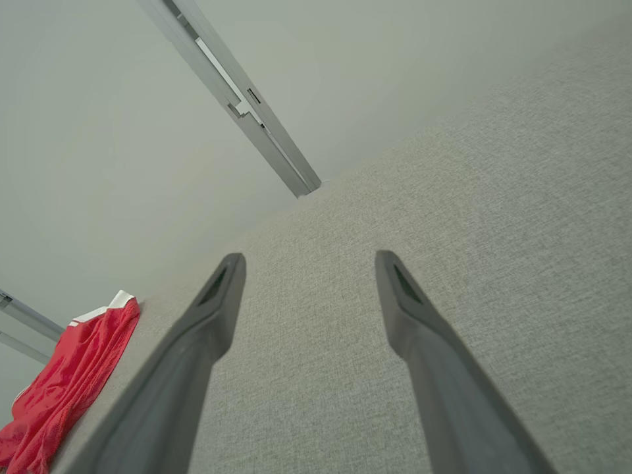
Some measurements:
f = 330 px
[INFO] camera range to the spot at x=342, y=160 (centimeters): 75
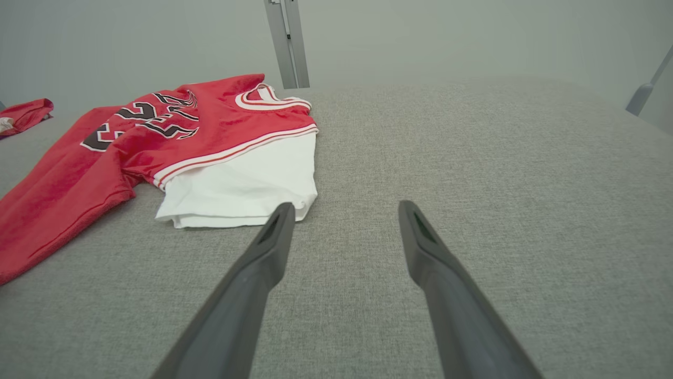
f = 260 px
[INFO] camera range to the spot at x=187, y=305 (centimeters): 16
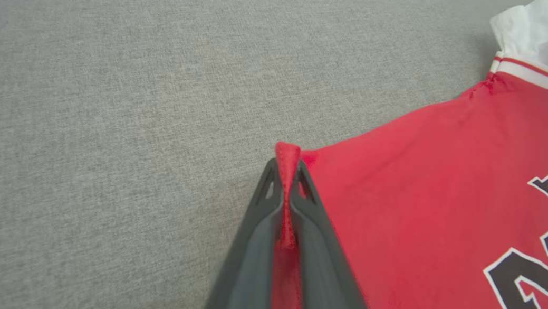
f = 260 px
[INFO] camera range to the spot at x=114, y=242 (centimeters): 12
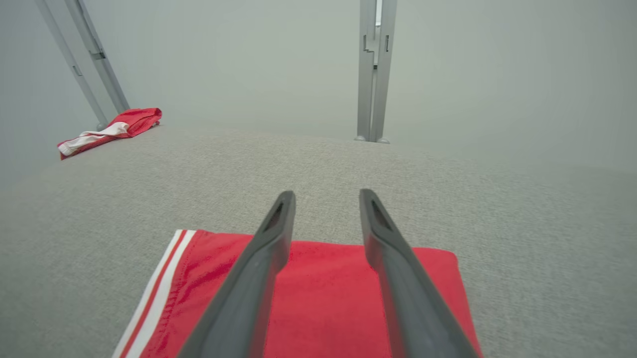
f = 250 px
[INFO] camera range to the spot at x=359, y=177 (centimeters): 31
